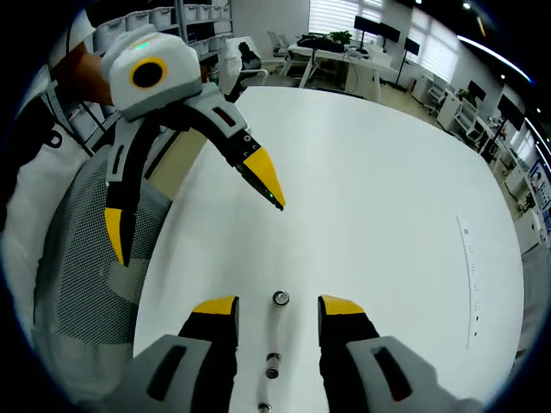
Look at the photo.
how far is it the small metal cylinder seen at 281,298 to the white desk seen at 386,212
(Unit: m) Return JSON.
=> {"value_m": 0.225}
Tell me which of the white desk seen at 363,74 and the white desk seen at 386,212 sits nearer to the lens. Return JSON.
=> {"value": "white desk seen at 386,212"}
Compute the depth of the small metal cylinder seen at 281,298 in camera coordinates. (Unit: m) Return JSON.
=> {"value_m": 0.151}
